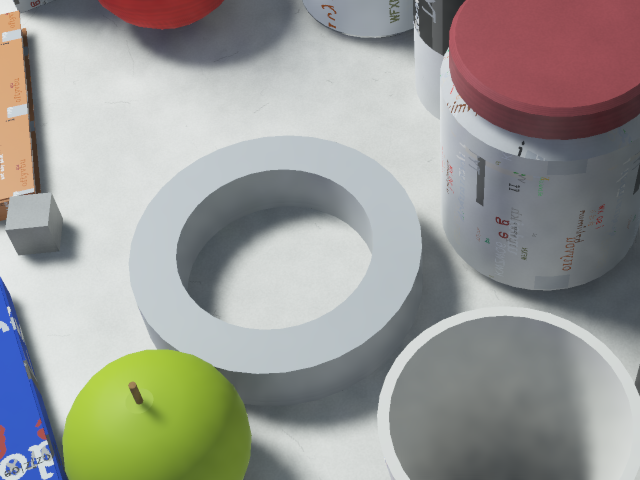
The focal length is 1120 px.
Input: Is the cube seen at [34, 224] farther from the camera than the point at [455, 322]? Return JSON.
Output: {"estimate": true}
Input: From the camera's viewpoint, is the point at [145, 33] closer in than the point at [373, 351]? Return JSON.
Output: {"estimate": false}
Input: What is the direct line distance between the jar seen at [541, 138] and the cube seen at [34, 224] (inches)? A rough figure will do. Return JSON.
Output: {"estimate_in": 8}
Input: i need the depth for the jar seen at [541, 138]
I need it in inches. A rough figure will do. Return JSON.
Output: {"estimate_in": 14}
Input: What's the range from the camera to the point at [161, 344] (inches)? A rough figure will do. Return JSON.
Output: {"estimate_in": 16}
